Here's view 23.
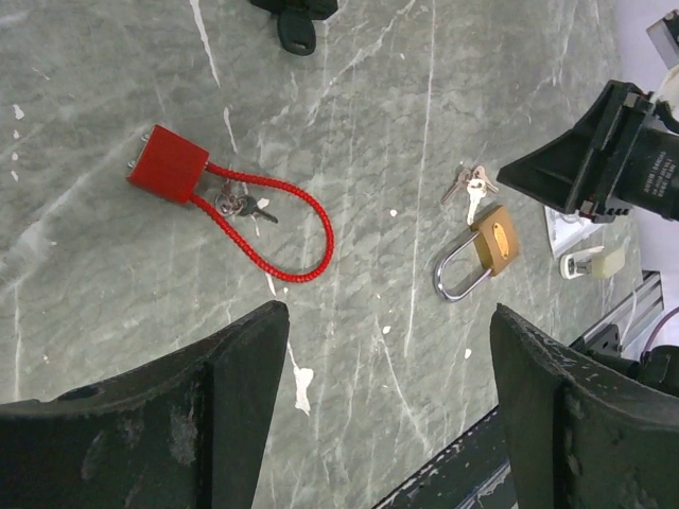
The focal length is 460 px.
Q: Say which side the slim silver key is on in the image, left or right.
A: right
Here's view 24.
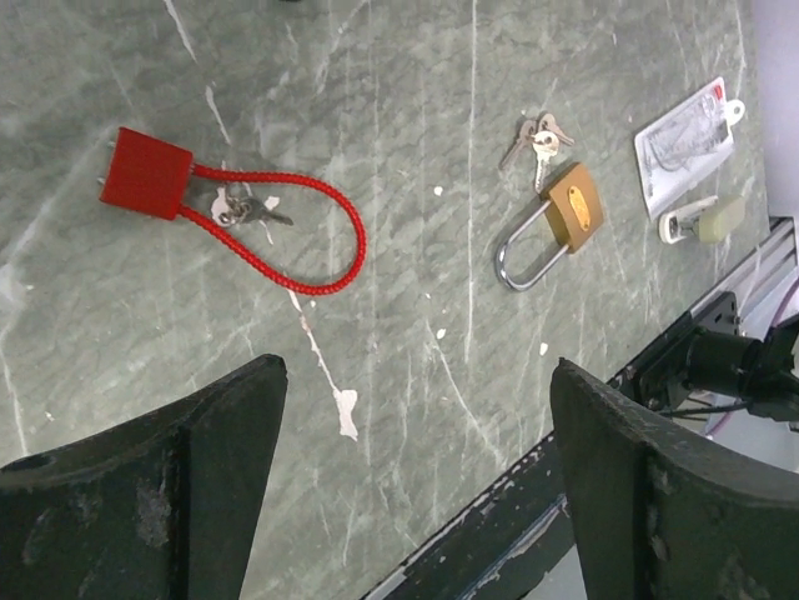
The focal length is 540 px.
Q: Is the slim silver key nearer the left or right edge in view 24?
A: right
